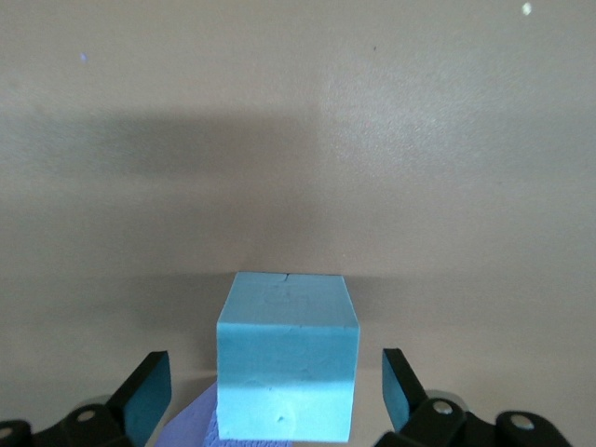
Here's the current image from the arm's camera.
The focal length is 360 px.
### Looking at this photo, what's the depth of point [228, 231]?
approximately 196 mm

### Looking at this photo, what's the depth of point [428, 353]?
approximately 217 mm

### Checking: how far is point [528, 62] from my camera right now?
approximately 177 mm

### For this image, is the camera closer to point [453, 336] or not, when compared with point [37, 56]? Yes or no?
no

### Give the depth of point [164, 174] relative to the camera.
approximately 188 mm

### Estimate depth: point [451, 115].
approximately 183 mm

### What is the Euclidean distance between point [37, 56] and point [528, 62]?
approximately 241 mm

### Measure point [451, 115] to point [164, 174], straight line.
approximately 151 mm

